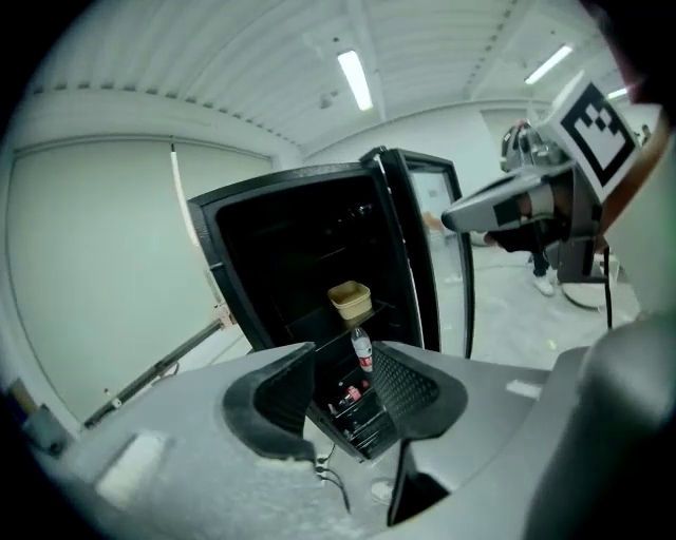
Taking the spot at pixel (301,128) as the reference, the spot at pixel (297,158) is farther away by 65 centimeters.
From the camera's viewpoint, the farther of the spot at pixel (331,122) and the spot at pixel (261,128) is the spot at pixel (331,122).
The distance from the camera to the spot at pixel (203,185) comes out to 153 centimeters.
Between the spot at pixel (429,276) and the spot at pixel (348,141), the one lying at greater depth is the spot at pixel (348,141).
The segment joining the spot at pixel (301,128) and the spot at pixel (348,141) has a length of 110 centimeters.
